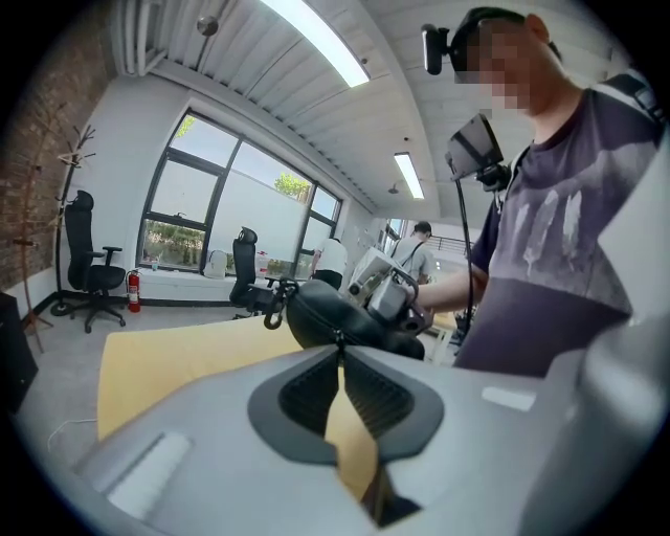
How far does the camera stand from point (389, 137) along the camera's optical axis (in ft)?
5.65

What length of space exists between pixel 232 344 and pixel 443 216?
428.4 centimetres

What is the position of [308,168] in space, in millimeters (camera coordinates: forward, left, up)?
(2504, 543, 1769)

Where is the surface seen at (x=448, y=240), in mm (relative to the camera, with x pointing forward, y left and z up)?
(3679, -2919, 723)

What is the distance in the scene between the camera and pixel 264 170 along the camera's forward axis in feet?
7.13

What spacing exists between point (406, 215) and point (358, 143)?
2208mm

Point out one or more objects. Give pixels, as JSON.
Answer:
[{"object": "pale wooden table", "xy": [158, 357]}, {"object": "dark clip", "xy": [274, 313]}, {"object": "glasses case", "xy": [333, 313]}]

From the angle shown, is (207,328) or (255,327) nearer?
(207,328)

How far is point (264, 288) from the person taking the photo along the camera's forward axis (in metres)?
1.35

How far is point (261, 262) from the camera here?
2.34 metres

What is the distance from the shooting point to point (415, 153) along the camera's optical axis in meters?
1.85

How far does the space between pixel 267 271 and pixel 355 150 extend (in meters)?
2.52

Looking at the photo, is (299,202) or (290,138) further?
(299,202)

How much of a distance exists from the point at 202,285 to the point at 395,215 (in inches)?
164.29

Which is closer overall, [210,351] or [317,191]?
[210,351]

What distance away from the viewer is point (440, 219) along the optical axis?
321.4cm

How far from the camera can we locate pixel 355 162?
8.252 feet

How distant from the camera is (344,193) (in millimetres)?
3256
